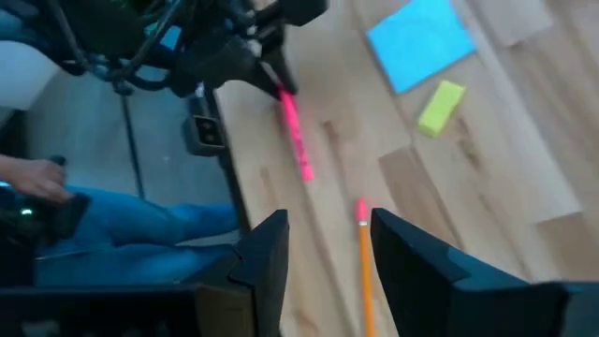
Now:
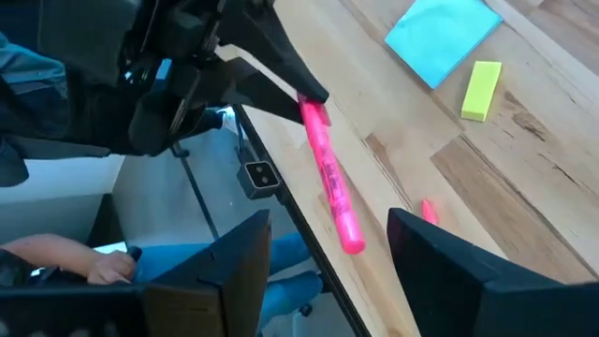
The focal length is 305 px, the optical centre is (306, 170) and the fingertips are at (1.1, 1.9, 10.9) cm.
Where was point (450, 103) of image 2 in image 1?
[409, 113]
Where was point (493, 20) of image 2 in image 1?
[468, 47]
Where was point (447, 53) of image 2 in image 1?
[421, 65]
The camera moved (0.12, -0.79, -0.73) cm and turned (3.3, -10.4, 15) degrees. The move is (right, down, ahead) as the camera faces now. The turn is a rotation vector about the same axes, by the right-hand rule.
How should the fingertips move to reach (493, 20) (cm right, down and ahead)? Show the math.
Match in image 1: (468, 47)
Lens distortion: small
Without the rotation = (468, 47) rotated by (-3.3, 10.4, -15) degrees = (500, 6)
Shift in y = 6 - 20 = -14 px
Pixels from centre = 6 - 170 = -164 px
Depth = (focal length * move down - pixels from centre * move ahead) / shift = (305 * (-0.79) - (-164) * (-0.73)) / (-14) = (-240.95 - 119.72) / (-14) = -360.67 / (-14) = 25.8 cm
Right of the camera ≈ 16.1 cm
Down from the camera ≈ -12.9 cm
Offset = (right, down, depth) - fingertips = (16.1, -12.9, 25.8) - (1.1, 1.9, 10.9) = (15.0, -14.8, 14.9) cm
Between the fingers? no
